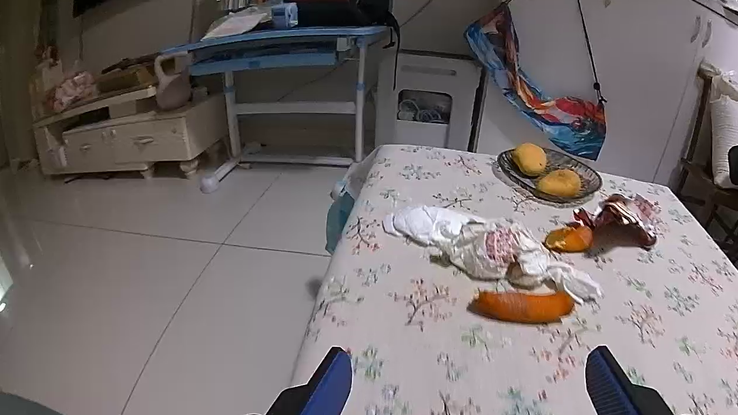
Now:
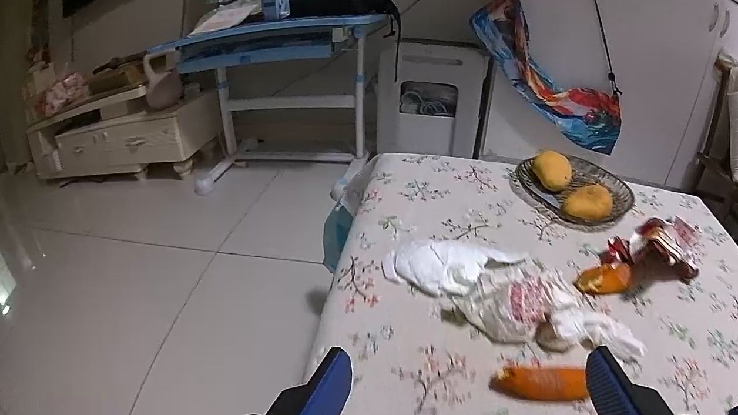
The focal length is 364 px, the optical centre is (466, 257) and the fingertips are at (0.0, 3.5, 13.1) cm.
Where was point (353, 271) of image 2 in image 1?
[359, 226]
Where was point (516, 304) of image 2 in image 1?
[490, 246]
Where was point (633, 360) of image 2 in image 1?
[591, 299]
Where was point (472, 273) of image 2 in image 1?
[456, 228]
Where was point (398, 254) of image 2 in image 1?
[396, 214]
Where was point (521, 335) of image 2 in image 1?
[494, 273]
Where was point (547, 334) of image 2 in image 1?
[516, 273]
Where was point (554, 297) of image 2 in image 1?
[521, 241]
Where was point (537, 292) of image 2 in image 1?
[507, 237]
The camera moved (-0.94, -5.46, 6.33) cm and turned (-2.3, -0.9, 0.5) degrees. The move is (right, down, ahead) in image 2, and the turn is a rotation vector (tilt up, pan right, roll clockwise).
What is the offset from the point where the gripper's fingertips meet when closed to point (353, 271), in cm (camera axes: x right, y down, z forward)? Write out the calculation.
In image 1: (359, 226)
Lens distortion: small
Without the rotation = (359, 226) rotated by (2.3, 0.9, -0.5) degrees = (364, 212)
Parallax in y = 212 - 271 = -59 px
Pixels from centre = 212 - 257 = -45 px
Depth = (focal length * move down - pixels from centre * move ahead) / parallax = (364 * (-5.46) - (-45) * 6.33) / (-59) = (-1987.44 - (-284.85)) / (-59) = -1702.59 / (-59) = 28.9 cm
Right of the camera: about -9.3 cm
Down from the camera: about 1.2 cm
Offset = (right, down, depth) - fingertips = (-9.3, 1.2, 28.9) - (0.0, 3.5, 13.1) = (-9.3, -2.3, 15.8) cm
Is that point where the fingertips would close? no
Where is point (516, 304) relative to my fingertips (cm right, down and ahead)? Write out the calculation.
In image 1: (490, 246)
Lens distortion: small
Without the rotation = (490, 246) rotated by (2.3, 0.9, -0.5) degrees = (496, 231)
Parallax in y = 231 - 304 = -73 px
Pixels from centre = 231 - 257 = -26 px
Depth = (focal length * move down - pixels from centre * move ahead) / parallax = (364 * (-5.46) - (-26) * 6.33) / (-73) = (-1987.44 - (-164.58)) / (-73) = -1822.86 / (-73) = 25.0 cm
Right of the camera = (x - centre x) * depth / focal length = (516 - 466) * 25.0 / 364 = 3.4 cm
Down from the camera = (y - centre y) * depth / focal length = (304 - 257) * 25.0 / 364 = 3.2 cm
Offset = (right, down, depth) - fingertips = (3.4, 3.2, 25.0) - (0.0, 3.5, 13.1) = (3.4, -0.3, 11.9) cm
Is that point where the fingertips would close? no
